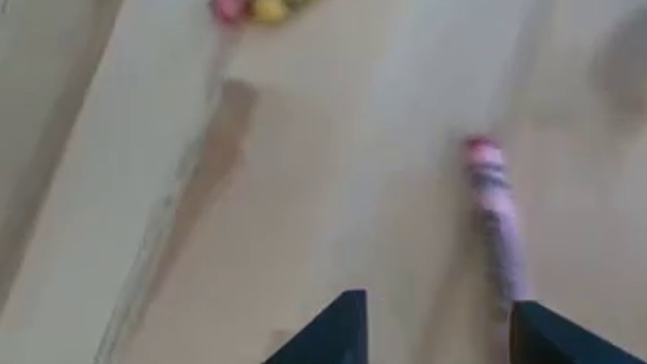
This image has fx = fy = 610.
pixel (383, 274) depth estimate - 6.5 in.
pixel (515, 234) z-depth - 6.1 in.
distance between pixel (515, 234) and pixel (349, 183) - 1.9 in.
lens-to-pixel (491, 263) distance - 6.1 in.
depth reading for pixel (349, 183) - 6.8 in.
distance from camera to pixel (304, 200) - 6.9 in.
